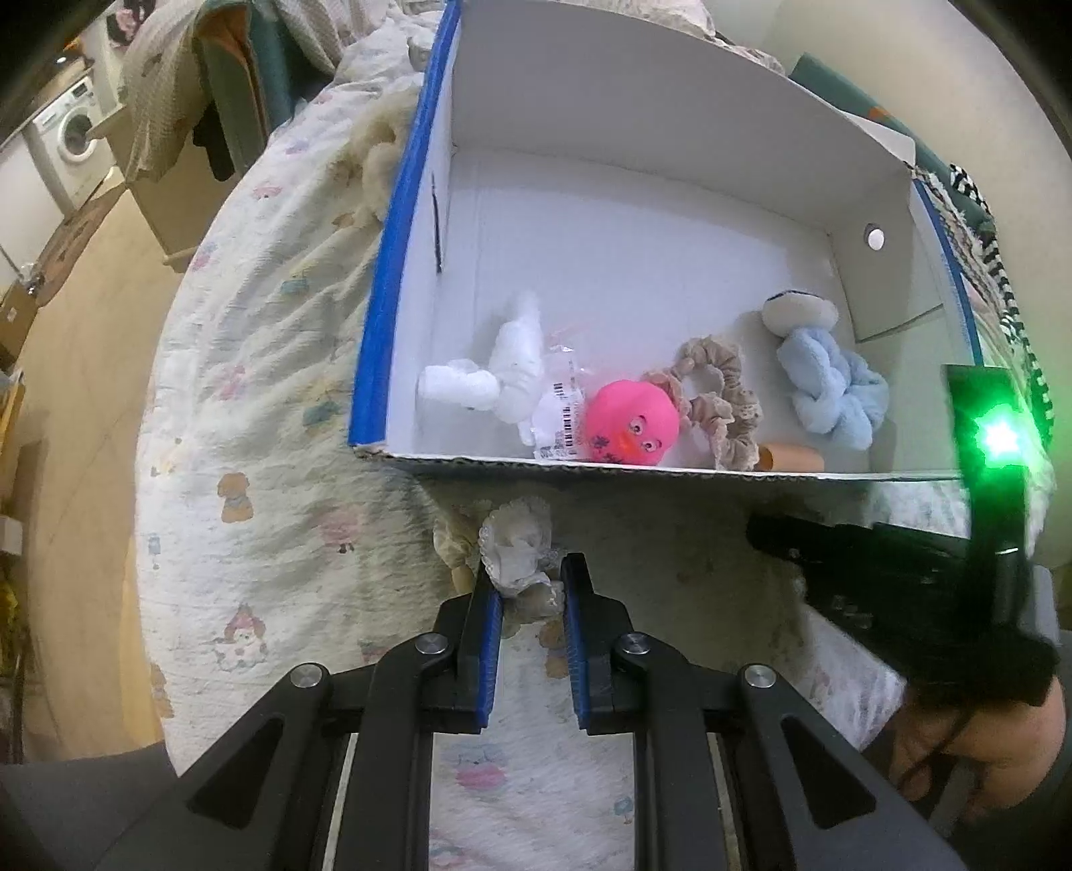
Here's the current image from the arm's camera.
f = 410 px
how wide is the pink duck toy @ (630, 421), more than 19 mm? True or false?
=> true
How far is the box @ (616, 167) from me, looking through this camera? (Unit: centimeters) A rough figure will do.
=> Somewhere near 23 cm.
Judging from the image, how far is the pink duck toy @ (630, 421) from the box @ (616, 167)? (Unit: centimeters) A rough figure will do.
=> 20 cm
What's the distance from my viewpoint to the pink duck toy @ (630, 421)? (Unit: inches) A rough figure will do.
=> Depth: 7 in.
